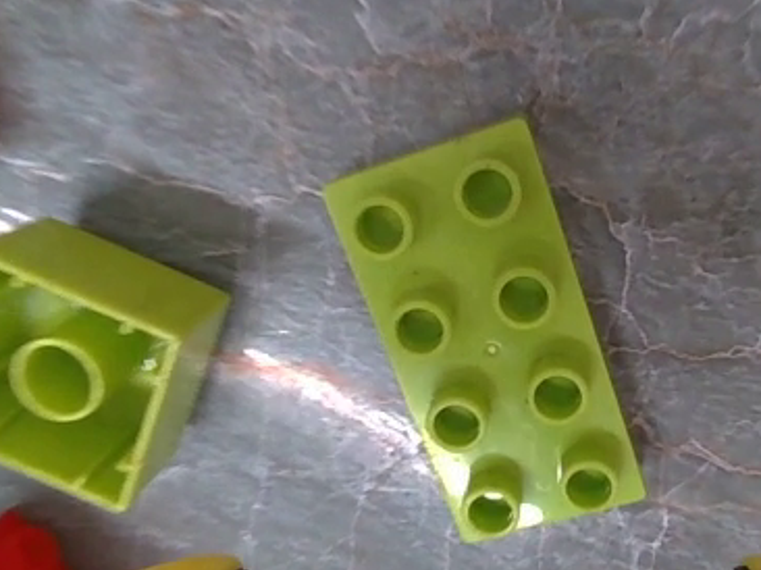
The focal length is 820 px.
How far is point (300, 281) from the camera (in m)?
0.133
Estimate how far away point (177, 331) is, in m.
0.113
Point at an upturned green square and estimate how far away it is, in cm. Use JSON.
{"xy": [73, 360], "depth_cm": 12.2}
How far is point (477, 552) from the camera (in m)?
0.146
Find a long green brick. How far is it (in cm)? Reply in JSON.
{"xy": [481, 327], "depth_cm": 12.3}
